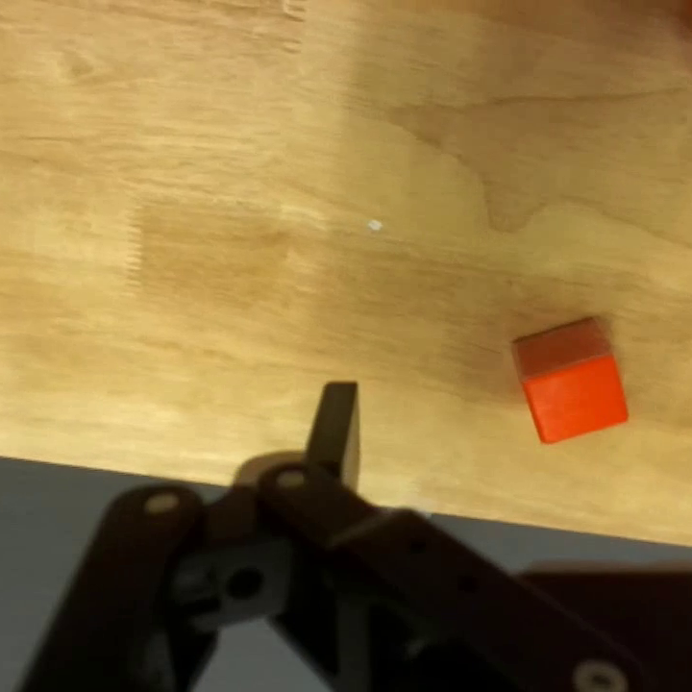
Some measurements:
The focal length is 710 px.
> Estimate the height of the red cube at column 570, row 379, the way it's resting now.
29 mm
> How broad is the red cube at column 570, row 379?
36 mm
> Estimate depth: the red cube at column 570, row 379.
276 mm
